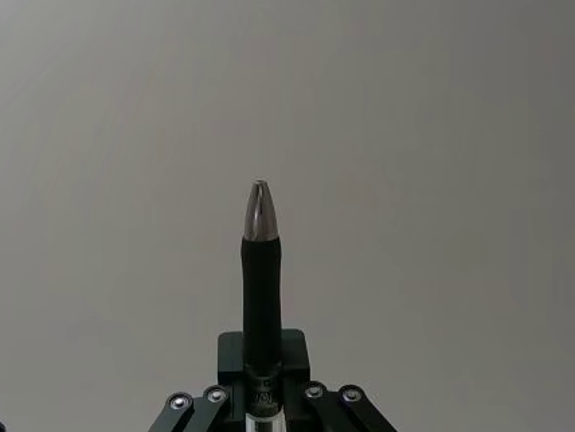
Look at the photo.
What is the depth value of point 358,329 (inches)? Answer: 15.0 inches.
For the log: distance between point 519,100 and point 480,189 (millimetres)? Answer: 58 millimetres.
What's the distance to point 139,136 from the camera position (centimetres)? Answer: 38.4 centimetres.
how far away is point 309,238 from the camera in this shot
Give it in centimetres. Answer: 37.3 centimetres.
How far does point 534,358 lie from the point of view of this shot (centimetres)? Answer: 35.7 centimetres.
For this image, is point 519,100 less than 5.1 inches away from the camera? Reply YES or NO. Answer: NO.
